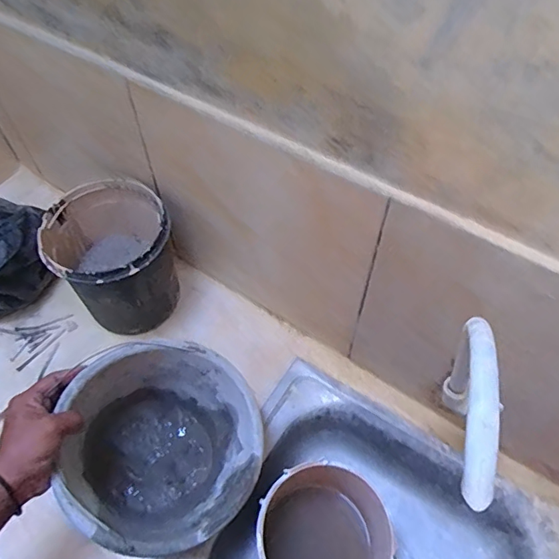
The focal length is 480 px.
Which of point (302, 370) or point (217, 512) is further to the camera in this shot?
point (302, 370)

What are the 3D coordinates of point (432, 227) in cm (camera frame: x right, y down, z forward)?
(16.4, -5.6, 51.8)

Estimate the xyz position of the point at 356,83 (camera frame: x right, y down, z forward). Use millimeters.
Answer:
(72, -182, 451)

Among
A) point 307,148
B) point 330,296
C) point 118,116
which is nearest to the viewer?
point 307,148

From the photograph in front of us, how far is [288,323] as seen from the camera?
0.865 m

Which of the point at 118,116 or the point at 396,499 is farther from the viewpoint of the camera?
the point at 118,116

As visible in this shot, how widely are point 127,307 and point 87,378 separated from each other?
7.80 inches

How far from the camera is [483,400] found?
14.24 inches

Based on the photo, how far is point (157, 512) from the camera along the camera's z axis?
26.23 inches

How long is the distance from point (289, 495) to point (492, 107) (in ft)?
2.070

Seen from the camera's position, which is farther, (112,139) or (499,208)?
(112,139)

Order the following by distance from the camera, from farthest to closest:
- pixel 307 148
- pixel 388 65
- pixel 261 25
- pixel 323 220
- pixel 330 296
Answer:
1. pixel 330 296
2. pixel 323 220
3. pixel 307 148
4. pixel 261 25
5. pixel 388 65

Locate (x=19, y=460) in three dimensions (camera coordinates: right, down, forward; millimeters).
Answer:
(-269, 187, 502)

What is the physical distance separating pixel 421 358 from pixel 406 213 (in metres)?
0.302

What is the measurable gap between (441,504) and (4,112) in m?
1.063

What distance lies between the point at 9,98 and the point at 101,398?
62.7 cm

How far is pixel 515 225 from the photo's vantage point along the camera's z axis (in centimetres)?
46.5

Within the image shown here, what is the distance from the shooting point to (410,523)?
0.795 m

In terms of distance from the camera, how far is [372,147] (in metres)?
0.495

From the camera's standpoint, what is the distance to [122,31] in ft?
1.971

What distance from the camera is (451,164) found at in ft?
1.485

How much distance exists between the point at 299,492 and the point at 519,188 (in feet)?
1.852

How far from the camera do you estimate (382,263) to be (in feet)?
1.995
